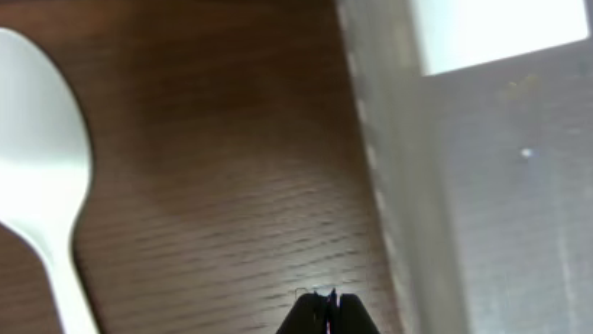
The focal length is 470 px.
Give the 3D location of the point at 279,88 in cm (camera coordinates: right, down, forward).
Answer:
(-0.5, -2.5, 14.9)

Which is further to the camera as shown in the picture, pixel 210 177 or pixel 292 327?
pixel 210 177

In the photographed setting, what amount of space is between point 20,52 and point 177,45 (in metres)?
0.04

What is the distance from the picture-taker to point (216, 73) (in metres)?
0.15

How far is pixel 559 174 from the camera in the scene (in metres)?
0.15

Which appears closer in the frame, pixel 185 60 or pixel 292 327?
pixel 292 327

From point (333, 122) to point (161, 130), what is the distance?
0.05 meters

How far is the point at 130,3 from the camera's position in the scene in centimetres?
14.3

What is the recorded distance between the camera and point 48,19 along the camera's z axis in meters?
0.14

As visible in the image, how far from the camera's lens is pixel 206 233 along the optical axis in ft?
0.51

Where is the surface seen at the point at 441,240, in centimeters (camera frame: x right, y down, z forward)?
(4.9, 2.5, 15.6)

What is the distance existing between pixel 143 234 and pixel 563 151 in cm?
14.1

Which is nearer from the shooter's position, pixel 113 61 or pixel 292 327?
pixel 292 327

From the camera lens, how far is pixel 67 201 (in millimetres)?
148

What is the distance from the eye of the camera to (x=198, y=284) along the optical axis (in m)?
0.16

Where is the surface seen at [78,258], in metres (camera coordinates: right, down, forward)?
(-0.069, 0.029, 0.155)

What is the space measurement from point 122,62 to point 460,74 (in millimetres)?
106

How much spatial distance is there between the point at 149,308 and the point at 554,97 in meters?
0.15

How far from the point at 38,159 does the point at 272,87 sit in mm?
72

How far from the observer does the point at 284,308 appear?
16.1cm

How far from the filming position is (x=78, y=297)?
155mm
